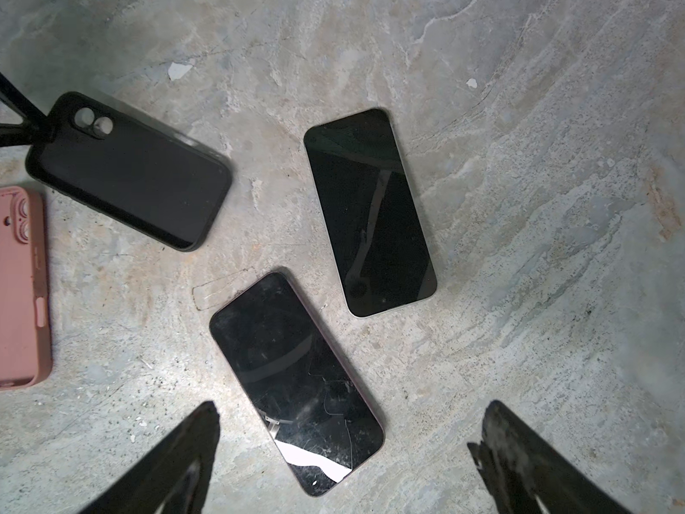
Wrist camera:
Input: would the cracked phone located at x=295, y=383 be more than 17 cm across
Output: No.
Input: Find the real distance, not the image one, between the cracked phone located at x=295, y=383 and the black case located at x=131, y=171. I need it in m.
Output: Estimated: 0.211 m.
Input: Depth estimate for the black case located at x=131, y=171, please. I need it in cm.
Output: About 23.9 cm.
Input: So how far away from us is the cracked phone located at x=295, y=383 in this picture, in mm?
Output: About 216 mm.
